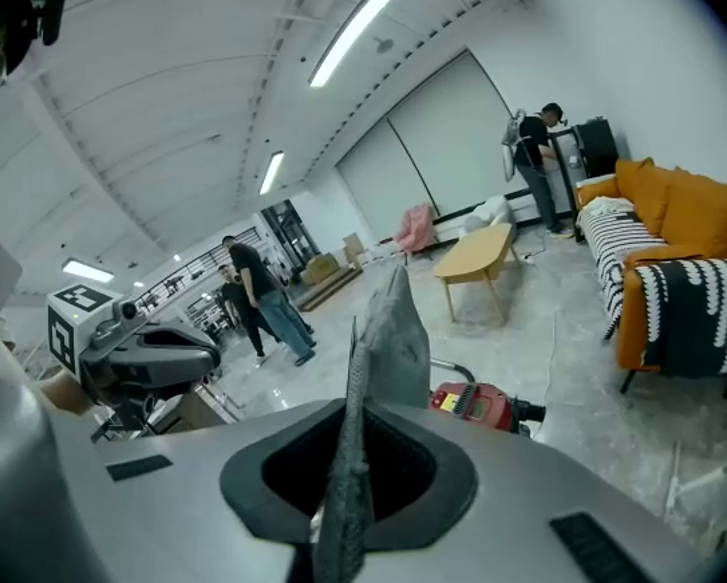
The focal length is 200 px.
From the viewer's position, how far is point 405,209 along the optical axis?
153.48 inches

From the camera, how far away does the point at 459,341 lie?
53.77 inches

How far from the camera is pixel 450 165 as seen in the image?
2.87 m

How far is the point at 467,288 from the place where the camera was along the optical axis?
6.311 feet

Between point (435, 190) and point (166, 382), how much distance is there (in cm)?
392.7

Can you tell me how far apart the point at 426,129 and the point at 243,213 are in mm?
4091

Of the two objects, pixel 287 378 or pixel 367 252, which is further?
pixel 367 252

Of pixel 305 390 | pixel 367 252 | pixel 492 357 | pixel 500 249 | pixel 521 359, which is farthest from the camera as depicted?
pixel 367 252

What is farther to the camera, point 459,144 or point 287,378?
point 459,144

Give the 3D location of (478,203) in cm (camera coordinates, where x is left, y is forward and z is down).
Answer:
(-184.9, 293.2, -142.7)

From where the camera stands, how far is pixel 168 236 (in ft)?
8.88

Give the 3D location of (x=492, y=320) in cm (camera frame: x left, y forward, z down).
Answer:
(-94.8, 135.9, 20.5)

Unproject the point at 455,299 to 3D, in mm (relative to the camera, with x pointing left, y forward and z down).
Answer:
(-891, 1877, 71)

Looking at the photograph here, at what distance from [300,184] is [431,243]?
366.6 cm

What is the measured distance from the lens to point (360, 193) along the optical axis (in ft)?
14.32

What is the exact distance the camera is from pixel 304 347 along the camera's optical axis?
7.634 feet

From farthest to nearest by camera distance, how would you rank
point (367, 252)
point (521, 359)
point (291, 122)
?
point (367, 252) > point (291, 122) > point (521, 359)

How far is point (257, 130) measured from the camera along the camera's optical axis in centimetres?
209.7

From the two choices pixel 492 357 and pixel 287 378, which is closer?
pixel 492 357

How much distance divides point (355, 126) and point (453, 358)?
4121mm

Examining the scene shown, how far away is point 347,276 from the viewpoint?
200.27 inches

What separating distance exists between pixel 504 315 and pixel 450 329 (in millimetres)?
416

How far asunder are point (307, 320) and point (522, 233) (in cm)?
378.6
